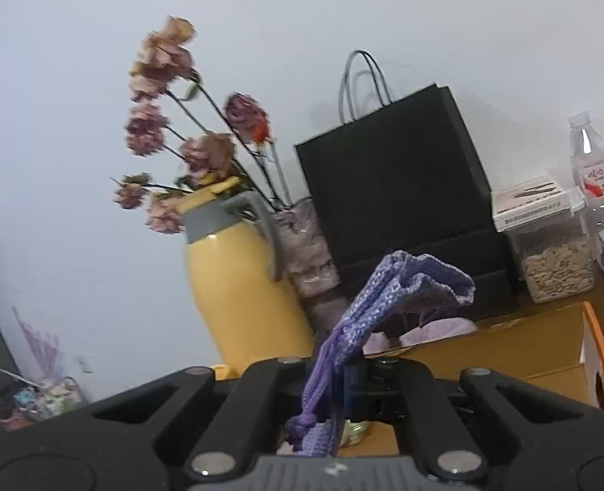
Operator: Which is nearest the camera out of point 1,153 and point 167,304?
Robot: That's point 167,304.
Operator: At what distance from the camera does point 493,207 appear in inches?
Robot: The depth is 19.8 inches.
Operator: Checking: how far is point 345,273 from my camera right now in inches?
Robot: It's about 25.4 inches away.
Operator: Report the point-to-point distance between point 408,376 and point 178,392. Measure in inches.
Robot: roughly 2.0 inches
